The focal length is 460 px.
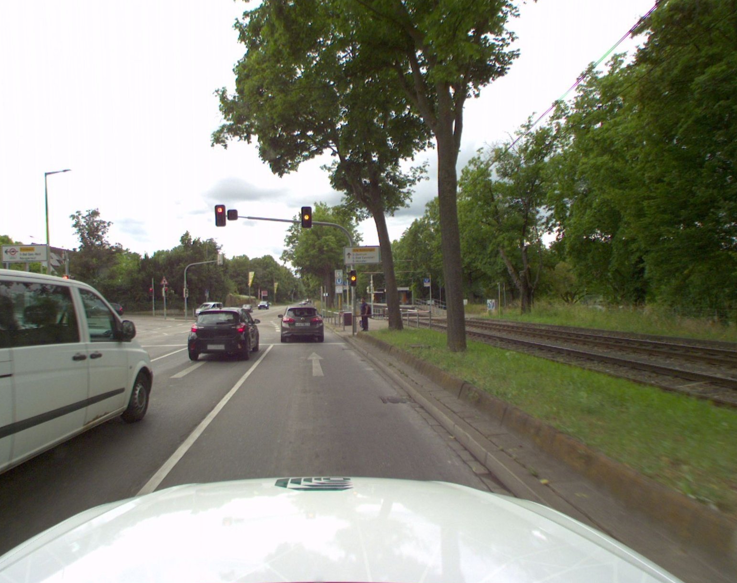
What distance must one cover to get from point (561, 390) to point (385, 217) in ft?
41.4

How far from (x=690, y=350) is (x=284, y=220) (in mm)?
16612

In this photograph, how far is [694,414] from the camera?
5.47m

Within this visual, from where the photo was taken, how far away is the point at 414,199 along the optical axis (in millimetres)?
21957

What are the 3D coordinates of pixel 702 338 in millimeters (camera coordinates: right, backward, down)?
(9992, -15665, 1445)

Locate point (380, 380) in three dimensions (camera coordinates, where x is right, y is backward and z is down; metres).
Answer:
(0.16, -9.21, 1.74)

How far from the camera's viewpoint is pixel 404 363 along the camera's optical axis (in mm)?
10333

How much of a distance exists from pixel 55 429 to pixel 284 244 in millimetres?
59311

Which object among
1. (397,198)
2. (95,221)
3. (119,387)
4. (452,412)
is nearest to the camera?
(119,387)

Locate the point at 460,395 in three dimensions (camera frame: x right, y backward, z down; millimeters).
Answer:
(1230, -6714, 1443)

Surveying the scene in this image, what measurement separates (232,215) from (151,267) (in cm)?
3628

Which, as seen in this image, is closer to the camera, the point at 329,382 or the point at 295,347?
the point at 329,382

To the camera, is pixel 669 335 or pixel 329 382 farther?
pixel 669 335

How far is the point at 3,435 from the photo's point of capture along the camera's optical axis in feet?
10.0

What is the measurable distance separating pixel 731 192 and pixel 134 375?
18.9 metres

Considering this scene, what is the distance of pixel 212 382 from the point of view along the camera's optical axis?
8.85 metres

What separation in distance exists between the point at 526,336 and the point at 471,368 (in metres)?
13.1

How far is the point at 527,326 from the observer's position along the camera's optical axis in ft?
89.1

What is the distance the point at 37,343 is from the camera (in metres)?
3.55

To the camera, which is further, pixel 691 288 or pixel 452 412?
pixel 691 288

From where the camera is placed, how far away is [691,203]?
1862 cm

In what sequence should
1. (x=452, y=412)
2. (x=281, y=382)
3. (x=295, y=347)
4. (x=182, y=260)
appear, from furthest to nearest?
1. (x=182, y=260)
2. (x=295, y=347)
3. (x=281, y=382)
4. (x=452, y=412)

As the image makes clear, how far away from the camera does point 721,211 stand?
16.6m
